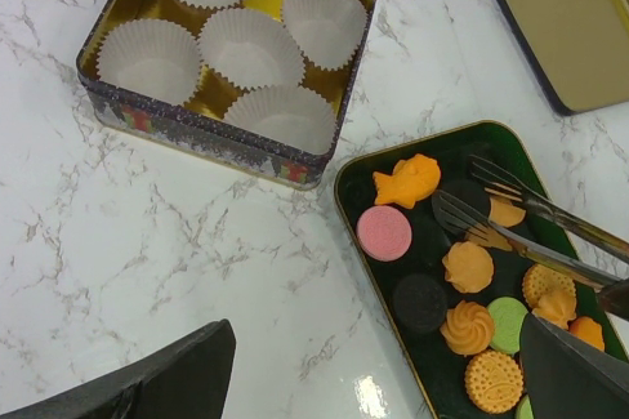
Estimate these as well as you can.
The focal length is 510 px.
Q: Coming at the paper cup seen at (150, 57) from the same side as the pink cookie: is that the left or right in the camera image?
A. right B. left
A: A
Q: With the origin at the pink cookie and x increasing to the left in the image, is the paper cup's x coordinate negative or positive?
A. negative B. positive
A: B
